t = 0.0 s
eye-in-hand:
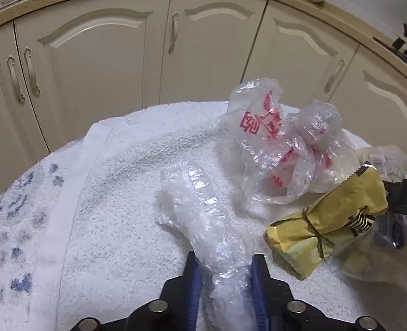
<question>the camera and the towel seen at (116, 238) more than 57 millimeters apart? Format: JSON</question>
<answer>{"estimate": true}</answer>
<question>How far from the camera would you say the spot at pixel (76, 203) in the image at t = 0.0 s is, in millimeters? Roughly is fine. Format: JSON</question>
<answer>{"estimate_mm": 147}</answer>
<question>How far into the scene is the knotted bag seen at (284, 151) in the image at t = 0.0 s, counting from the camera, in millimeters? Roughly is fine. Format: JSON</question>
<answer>{"estimate_mm": 153}</answer>
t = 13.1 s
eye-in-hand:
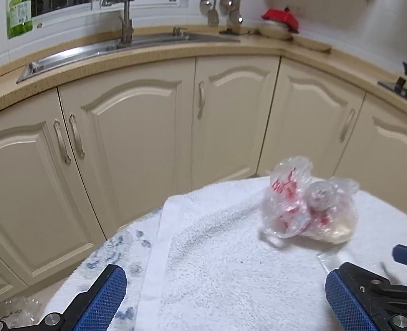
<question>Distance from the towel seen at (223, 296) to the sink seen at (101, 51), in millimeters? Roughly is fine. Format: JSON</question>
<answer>{"estimate_mm": 888}</answer>
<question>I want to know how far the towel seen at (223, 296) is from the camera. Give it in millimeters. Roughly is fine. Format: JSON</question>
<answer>{"estimate_mm": 226}</answer>
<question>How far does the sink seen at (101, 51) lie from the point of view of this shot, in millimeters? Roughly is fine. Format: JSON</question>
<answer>{"estimate_mm": 785}</answer>
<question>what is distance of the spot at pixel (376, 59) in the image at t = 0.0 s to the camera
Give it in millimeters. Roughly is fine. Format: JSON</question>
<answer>{"estimate_mm": 580}</answer>
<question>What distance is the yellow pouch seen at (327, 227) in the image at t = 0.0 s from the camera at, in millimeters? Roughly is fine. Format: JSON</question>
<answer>{"estimate_mm": 127}</answer>
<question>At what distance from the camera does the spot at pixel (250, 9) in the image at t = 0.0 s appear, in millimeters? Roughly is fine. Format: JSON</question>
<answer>{"estimate_mm": 775}</answer>
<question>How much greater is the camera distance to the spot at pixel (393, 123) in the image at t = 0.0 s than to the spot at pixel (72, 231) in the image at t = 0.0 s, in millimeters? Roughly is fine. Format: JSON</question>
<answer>{"estimate_mm": 478}</answer>
